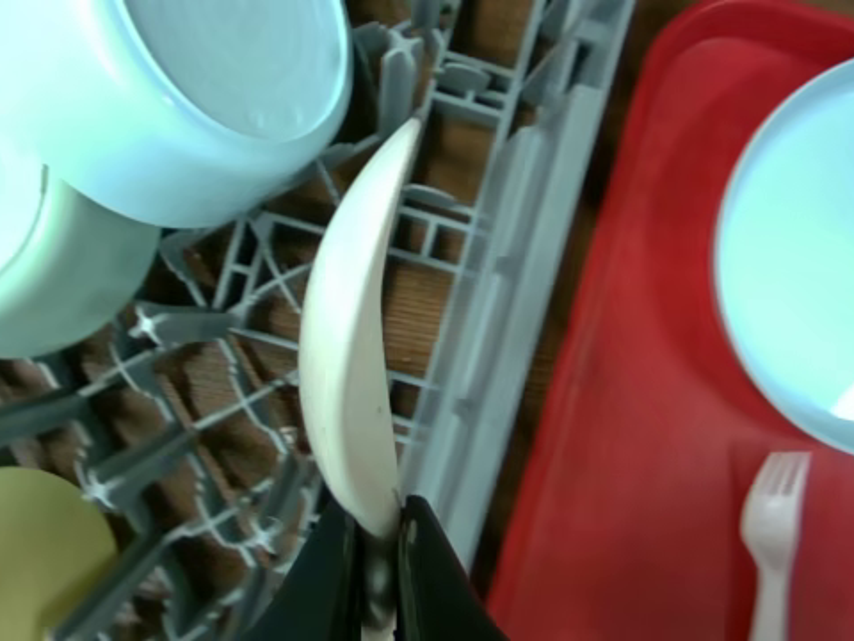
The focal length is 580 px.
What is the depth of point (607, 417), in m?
0.27
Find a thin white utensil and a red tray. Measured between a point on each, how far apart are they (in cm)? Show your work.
Thin white utensil: pixel (771, 510), depth: about 27.2 cm
Red tray: pixel (625, 559), depth: about 27.5 cm
Offset across the image: about 7.3 cm
Depth offset = 27.5 - 27.2 = 0.3 cm
Total distance = sqrt(offset across the image^2 + depth offset^2) = sqrt(7.3^2 + 0.3^2) = 7.3 cm
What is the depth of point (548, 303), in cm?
26.8
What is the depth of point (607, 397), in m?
0.27
